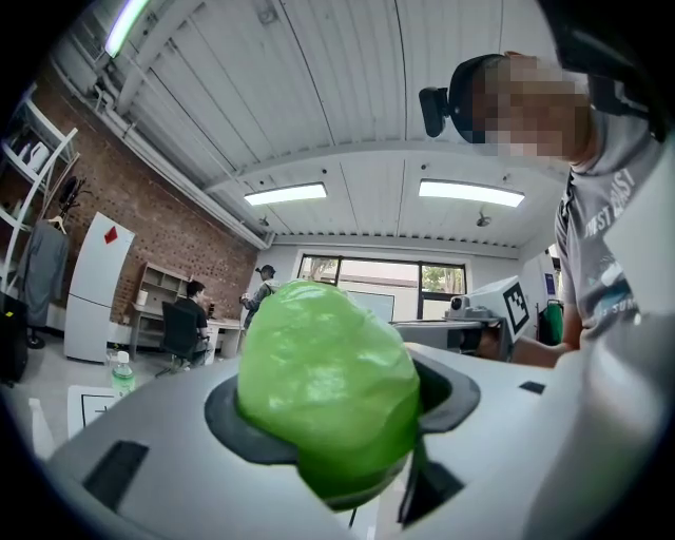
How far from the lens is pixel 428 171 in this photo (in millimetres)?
1501

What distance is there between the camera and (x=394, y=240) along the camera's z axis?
2917 millimetres

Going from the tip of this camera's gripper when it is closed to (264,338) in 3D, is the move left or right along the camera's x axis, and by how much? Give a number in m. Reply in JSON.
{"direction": "left", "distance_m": 0.045}

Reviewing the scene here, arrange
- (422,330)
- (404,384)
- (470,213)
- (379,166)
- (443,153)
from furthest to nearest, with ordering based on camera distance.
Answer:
(470,213) → (379,166) → (443,153) → (422,330) → (404,384)

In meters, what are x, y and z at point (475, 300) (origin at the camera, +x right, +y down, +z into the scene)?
(0.199, 0.045, 0.192)

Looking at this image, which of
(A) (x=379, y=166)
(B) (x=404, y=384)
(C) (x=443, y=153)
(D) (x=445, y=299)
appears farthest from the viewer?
(D) (x=445, y=299)

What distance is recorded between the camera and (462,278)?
8.872 ft

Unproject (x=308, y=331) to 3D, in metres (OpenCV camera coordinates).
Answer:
(-0.014, 0.029, 0.070)

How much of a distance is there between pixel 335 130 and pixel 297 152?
0.522 m

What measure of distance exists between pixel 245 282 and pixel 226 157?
2.613m

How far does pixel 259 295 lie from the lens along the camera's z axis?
1.994m

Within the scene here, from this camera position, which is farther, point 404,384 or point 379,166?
point 379,166

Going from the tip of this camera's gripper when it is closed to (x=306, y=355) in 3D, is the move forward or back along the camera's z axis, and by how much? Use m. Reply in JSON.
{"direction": "back", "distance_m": 0.044}

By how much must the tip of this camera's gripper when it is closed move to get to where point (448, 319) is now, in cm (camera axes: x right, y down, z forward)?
(15.5, 2.1, 9.7)

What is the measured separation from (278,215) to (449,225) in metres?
3.050

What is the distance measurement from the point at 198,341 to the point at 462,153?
338.0 cm

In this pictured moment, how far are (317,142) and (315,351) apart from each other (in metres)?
1.948

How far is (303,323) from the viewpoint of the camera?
2.82 inches

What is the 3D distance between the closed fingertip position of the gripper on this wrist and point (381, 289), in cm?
311.4

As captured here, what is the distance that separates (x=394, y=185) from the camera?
1.814m

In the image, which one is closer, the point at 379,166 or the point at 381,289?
the point at 379,166

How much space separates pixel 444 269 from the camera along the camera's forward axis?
9.451 ft

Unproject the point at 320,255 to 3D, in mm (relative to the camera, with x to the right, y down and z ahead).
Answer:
(-456, -317, 3654)

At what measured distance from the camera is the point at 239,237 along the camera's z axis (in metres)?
3.148

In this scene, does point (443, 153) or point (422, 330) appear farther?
point (443, 153)

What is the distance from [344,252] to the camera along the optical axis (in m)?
3.299

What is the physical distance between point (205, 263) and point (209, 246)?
32.3 cm
